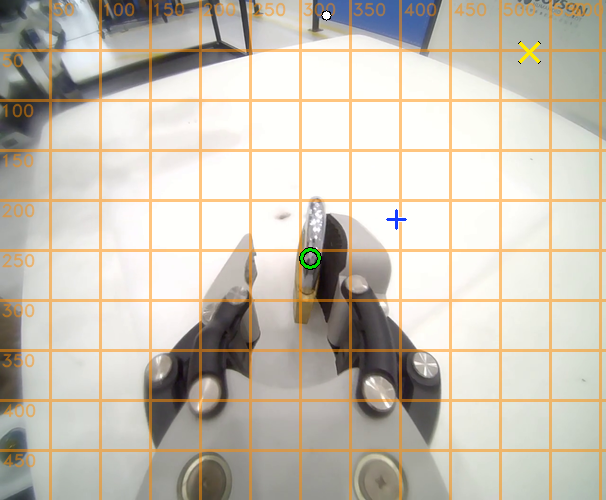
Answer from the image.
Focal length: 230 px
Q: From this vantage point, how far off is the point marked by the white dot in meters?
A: about 2.453 m
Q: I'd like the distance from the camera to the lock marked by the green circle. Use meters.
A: about 0.091 m
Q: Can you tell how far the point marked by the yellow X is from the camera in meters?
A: about 1.296 m
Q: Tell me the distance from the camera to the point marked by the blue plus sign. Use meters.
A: about 0.178 m
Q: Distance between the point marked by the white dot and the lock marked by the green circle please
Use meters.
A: about 3.545 m
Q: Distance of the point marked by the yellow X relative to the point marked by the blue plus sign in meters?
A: about 2.208 m
